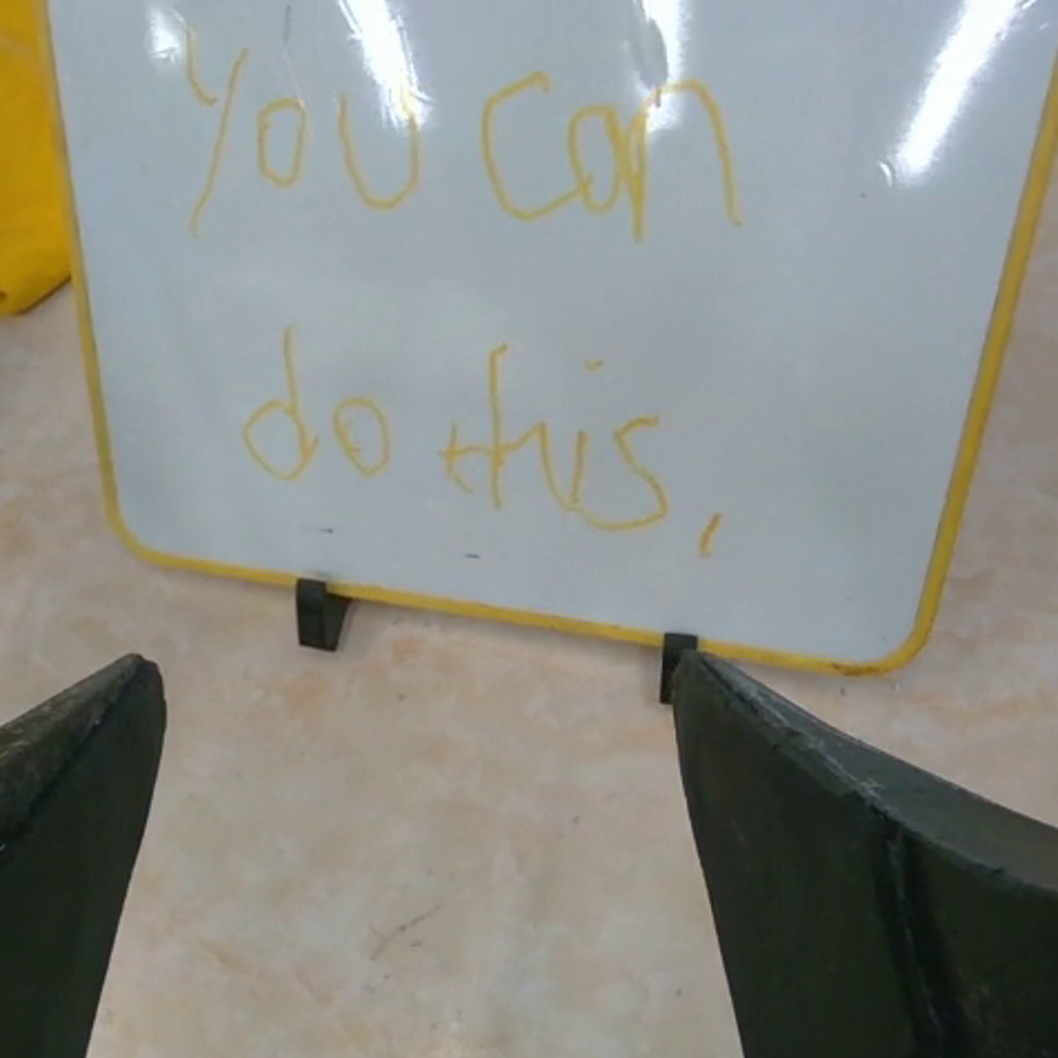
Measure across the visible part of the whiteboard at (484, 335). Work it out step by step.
Physical span ~ 34.4 cm
Edges: (87, 335), (1003, 335)
Span in the image = 1003 - 87 = 916 px
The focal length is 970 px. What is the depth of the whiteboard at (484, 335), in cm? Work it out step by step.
Distance from the camera = focal length * physical span / span in the image = 970 * 34.4 / 916 = 36.4 cm
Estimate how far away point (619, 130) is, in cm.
31.3
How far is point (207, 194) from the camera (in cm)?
36.5
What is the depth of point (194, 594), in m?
0.459
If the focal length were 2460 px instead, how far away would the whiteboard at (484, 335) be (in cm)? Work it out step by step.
Distance from the camera = focal length * physical span / span in the image = 2460 * 34.4 / 916 = 92.4 cm
